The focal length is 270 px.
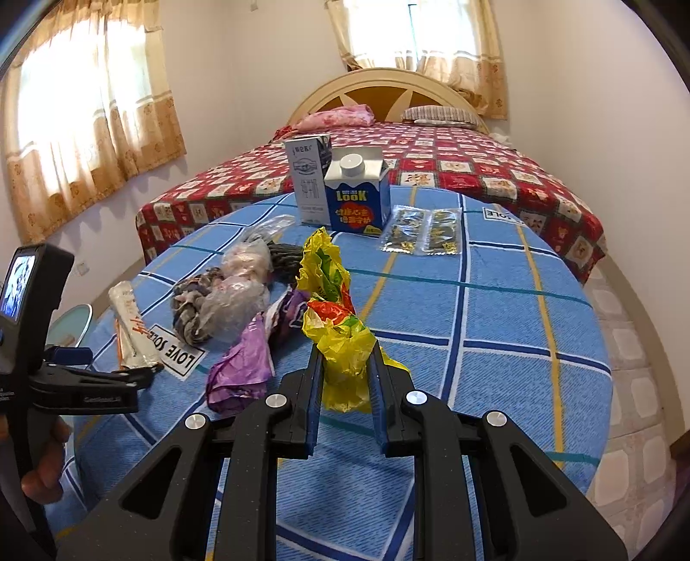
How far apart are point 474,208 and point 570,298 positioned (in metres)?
0.204

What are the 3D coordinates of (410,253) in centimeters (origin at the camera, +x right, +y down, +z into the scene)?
(7.7, -3.3, 29.0)

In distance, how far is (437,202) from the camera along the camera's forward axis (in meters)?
0.380

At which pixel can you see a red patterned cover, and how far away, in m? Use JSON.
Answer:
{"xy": [475, 168], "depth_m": 0.566}

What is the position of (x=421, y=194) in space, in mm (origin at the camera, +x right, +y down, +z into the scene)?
(133, -145, 410)

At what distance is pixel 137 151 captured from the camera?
52.83 inches

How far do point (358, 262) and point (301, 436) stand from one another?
9.34 inches

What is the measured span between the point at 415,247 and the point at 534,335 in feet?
0.549

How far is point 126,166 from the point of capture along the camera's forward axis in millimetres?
1259

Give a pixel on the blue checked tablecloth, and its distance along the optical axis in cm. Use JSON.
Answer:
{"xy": [475, 324], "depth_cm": 19.4}

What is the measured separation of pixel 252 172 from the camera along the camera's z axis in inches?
33.81

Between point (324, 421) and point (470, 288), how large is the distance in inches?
6.85

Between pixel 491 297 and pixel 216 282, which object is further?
pixel 216 282

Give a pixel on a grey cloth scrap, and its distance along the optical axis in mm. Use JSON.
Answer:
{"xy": [190, 307], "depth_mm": 218}

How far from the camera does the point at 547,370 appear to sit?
0.457ft

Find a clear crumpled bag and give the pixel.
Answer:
(237,298)

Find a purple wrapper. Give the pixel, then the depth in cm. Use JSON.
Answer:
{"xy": [242, 371], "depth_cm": 15.6}

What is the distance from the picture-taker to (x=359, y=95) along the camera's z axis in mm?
2037

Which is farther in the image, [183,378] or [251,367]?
[183,378]

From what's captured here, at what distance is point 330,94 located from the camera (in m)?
2.097

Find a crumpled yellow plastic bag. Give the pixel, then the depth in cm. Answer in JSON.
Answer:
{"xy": [332, 302], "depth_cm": 13.9}

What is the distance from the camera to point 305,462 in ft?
0.419

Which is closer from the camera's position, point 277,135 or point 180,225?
point 180,225
